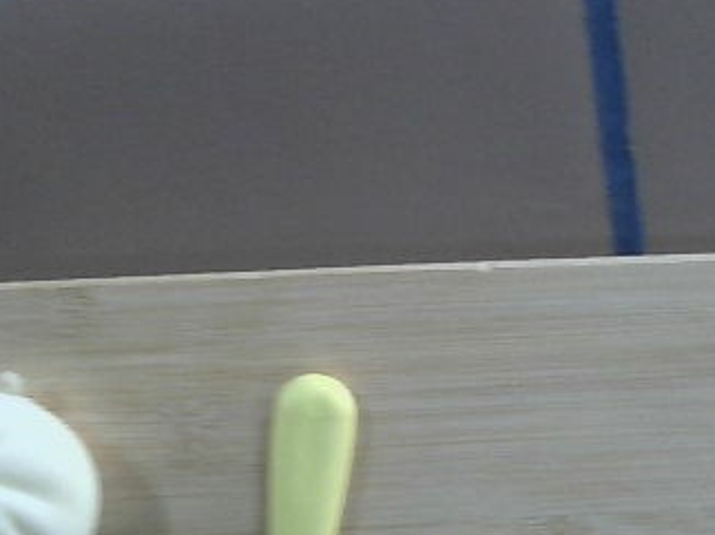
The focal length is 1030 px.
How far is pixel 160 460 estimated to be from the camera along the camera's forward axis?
28.4cm

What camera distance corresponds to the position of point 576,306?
0.952 ft

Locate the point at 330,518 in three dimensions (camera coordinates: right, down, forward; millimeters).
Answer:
(-7, 69, 281)

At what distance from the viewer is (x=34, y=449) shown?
0.259 m

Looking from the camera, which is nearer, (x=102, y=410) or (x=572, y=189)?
(x=102, y=410)

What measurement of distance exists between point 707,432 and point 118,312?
16.9 centimetres

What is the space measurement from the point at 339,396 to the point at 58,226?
96mm

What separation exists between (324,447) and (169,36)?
126 millimetres

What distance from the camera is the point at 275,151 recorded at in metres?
0.302

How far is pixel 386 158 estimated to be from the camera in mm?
303

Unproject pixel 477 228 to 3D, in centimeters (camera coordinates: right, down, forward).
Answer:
(3.5, -1.1, 30.4)

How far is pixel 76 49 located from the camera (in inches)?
11.86

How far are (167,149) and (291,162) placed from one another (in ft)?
0.118

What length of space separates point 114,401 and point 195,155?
0.245ft

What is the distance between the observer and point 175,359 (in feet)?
0.936

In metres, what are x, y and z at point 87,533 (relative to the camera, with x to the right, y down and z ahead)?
(-0.071, 0.070, 0.267)

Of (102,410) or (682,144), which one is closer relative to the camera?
(102,410)

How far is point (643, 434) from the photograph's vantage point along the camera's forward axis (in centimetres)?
29.0

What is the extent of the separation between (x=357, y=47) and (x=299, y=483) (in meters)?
0.126

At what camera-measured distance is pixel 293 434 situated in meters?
0.279
